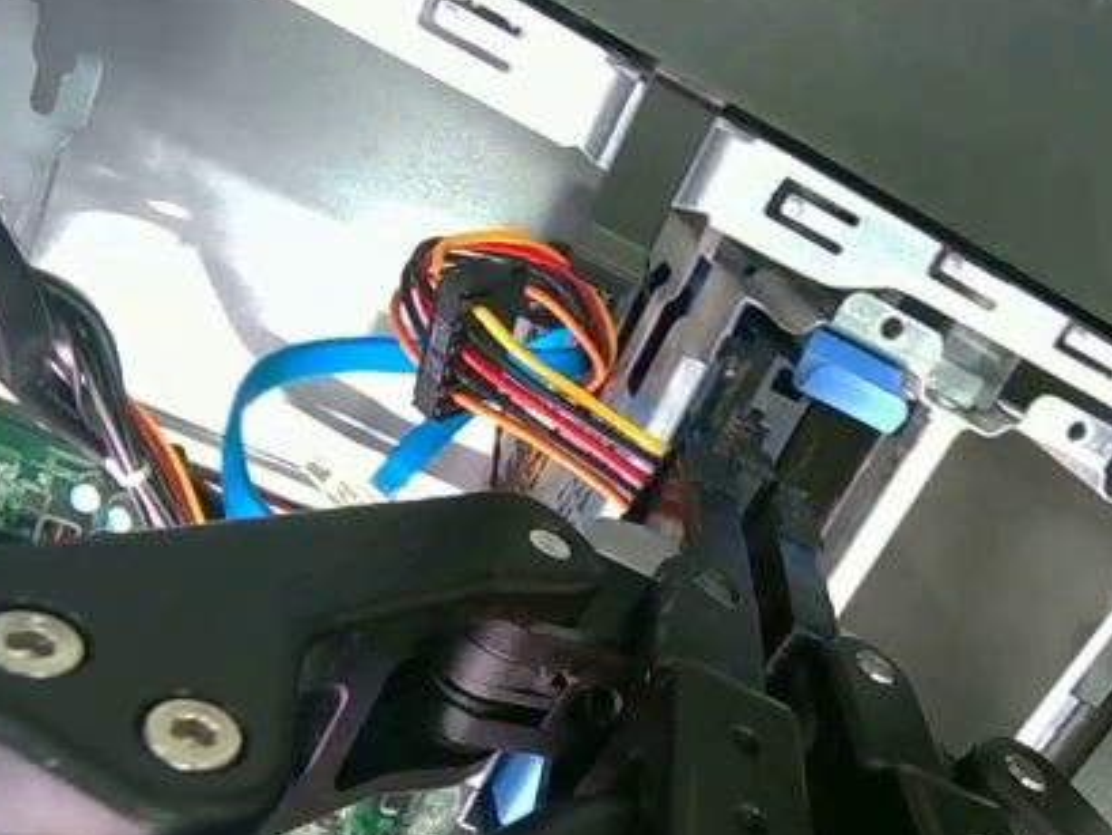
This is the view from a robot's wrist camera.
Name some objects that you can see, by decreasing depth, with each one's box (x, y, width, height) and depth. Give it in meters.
1. colored power cable bundle: [392, 231, 274, 278]; 0.162 m
2. blue plastic latch: [794, 329, 114, 106]; 0.155 m

